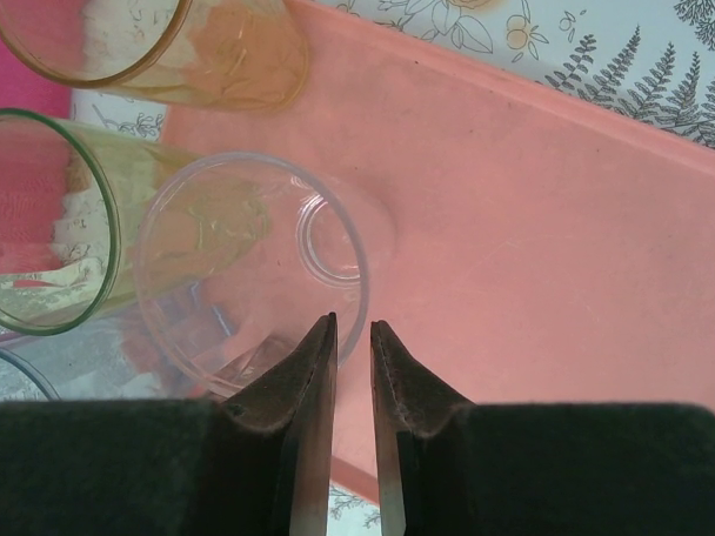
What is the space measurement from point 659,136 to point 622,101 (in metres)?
0.026

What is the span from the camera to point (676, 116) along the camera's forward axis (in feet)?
0.774

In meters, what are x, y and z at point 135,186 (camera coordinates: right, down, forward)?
(-0.083, -0.031, 0.172)

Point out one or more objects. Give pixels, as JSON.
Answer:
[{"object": "clear tumbler", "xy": [251, 259]}]

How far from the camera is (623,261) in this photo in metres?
0.251

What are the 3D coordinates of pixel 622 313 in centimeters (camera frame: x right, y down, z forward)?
(14.8, 2.5, 25.6)

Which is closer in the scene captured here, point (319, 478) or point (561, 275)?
point (319, 478)

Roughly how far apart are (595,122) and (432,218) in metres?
0.099

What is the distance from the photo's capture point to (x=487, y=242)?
26.6 centimetres

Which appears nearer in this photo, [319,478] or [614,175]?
[319,478]

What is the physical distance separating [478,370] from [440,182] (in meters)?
0.115

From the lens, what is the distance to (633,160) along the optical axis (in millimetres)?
242

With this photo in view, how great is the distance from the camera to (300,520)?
0.069 m

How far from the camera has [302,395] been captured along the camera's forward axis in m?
0.083

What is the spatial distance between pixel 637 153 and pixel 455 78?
0.104m

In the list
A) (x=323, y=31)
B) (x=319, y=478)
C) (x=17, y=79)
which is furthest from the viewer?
(x=17, y=79)

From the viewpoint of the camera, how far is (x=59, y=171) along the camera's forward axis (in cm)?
29.1

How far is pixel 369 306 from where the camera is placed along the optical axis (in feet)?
0.946
